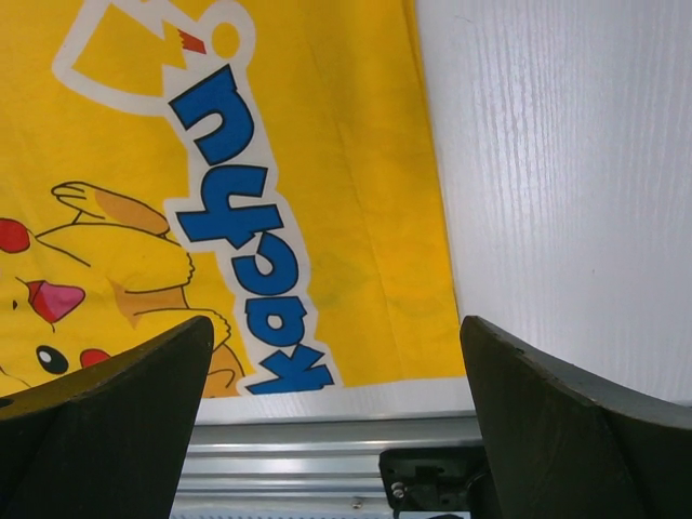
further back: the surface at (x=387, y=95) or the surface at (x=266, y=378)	The surface at (x=266, y=378).
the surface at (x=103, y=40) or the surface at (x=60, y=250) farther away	The surface at (x=60, y=250).
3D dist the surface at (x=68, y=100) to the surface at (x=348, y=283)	19.7cm.
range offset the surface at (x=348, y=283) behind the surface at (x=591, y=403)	20.1cm.
